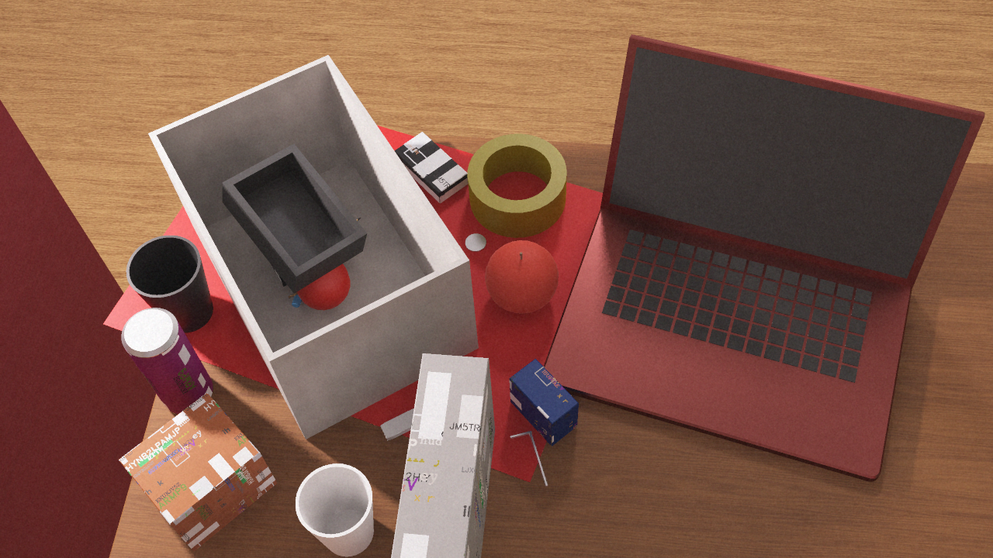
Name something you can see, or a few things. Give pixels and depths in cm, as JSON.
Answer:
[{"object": "box", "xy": [199, 471], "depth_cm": 98.3}]

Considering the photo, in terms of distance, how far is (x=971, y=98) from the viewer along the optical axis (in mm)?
2298

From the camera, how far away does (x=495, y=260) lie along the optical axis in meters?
1.11

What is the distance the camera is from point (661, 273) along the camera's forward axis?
1153 mm

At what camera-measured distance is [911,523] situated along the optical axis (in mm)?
1014

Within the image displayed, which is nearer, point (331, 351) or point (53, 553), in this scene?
point (331, 351)

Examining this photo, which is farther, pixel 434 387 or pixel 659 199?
pixel 659 199

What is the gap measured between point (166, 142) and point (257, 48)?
1429 millimetres

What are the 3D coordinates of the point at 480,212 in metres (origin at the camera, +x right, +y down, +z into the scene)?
(-0.018, -0.073, 1.191)

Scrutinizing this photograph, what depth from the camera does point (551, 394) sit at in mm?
1036

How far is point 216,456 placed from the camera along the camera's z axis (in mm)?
991

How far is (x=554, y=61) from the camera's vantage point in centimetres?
239.6

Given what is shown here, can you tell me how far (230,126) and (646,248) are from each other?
0.46 m

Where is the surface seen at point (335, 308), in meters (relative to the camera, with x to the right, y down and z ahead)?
(-0.173, 0.031, 1.156)

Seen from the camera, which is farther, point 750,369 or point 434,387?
point 750,369

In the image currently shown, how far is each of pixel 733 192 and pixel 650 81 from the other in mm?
151

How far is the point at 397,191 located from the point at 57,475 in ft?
2.53

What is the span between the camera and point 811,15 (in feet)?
8.01
